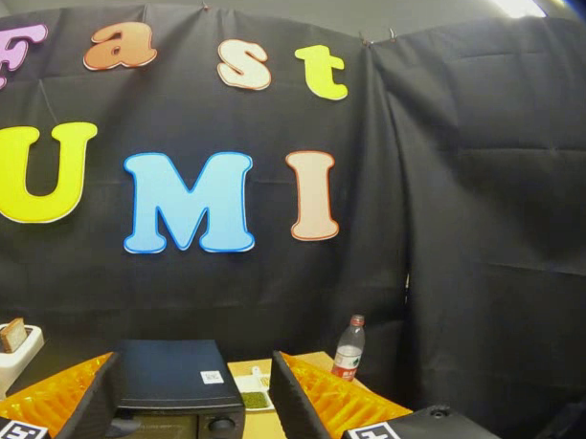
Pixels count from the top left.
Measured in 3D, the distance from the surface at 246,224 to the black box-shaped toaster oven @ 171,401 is 57.7 centimetres.
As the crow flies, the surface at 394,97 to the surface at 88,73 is 101.9 centimetres.
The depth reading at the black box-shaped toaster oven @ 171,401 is 31.6 centimetres.
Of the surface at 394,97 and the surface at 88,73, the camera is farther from the surface at 394,97.
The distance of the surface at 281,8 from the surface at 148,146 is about 86.5 centimetres.
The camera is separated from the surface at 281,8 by 94.2 centimetres.
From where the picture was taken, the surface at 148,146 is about 71.1 centimetres away.
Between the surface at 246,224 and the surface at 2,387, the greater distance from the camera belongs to the surface at 246,224.
